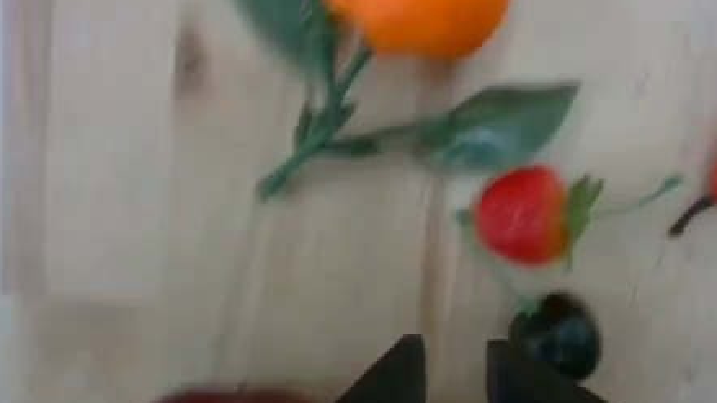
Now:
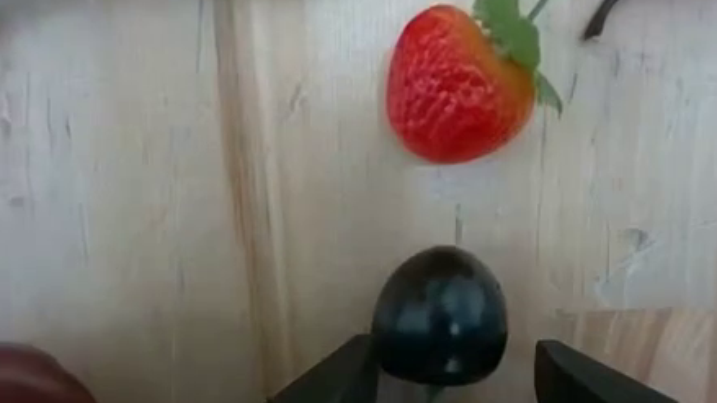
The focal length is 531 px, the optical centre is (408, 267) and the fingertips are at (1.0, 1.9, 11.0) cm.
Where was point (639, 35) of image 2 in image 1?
[710, 237]
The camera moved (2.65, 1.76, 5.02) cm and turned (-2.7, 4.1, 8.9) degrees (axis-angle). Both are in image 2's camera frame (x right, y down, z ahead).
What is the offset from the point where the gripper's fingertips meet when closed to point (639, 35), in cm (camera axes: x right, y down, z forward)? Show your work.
Match in image 1: (710, 237)
Lens distortion: small
Without the rotation = (710, 237) rotated by (2.7, -4.1, -8.9) degrees = (653, 171)
Parallax in y = 171 − 35 = 136 px
Pixels from centre = 171 − 267 = -96 px
Depth = (focal length × move down − pixels from centre × move ahead) ÷ parallax = (531 × 1.76 − (-96) × 5.02) ÷ 136 = (934.56 − (-481.92)) ÷ 136 = 1416.48 ÷ 136 = 10.4 cm
Right of the camera = (x − centre x) × depth ÷ focal length = (639 − 408) × 10.4 ÷ 531 = 4.5 cm
Down from the camera = (y − centre y) × depth ÷ focal length = (35 − 267) × 10.4 ÷ 531 = -4.5 cm
From the fingertips = (right, down, depth) − fingertips = (4.5, -4.5, 10.4) − (1.0, 1.9, 11.0) = (3.5, -6.4, -0.6) cm
Is that point where the fingertips would close? no
